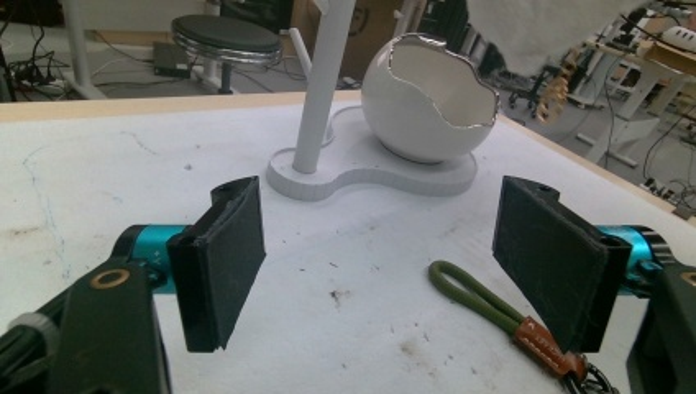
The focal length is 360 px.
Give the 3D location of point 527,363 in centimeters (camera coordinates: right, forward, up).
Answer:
(10.7, 21.1, -9.9)

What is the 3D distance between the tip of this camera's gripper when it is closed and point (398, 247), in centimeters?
15.8

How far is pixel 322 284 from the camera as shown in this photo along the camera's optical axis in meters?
0.219

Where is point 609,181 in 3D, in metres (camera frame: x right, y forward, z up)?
(0.372, 0.503, 0.022)

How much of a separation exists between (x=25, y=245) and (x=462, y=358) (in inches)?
9.67

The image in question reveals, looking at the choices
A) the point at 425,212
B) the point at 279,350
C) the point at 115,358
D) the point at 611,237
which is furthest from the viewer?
the point at 425,212

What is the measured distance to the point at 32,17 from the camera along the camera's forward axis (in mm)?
1944

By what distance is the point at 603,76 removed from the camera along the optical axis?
3644mm

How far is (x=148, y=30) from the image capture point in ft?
5.062

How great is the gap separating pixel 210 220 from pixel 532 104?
3754 millimetres

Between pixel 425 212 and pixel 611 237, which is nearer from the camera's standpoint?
pixel 611 237

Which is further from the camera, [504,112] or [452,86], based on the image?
[504,112]

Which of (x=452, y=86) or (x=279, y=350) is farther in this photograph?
(x=452, y=86)

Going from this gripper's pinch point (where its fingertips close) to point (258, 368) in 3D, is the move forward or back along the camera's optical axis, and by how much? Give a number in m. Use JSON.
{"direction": "forward", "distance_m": 0.054}

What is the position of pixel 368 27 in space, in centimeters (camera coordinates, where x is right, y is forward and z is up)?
(13.7, 241.2, 115.5)

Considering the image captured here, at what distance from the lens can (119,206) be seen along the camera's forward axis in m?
0.227

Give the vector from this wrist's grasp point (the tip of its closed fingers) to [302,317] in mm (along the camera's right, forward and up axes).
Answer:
(-35, 83, -59)

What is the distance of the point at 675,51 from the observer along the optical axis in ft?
6.333

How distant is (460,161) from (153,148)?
0.978ft

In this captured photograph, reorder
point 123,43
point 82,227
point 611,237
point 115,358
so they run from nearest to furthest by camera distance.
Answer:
1. point 115,358
2. point 611,237
3. point 82,227
4. point 123,43

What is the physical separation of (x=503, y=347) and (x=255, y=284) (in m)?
0.154

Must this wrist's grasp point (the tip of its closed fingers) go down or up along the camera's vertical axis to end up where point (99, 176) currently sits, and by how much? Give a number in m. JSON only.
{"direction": "up", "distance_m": 0.022}

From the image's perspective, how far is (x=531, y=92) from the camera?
341.4cm

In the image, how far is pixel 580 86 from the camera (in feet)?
12.326

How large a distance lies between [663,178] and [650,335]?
10.917 ft

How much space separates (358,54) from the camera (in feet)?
8.270

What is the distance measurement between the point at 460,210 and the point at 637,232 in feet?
0.831
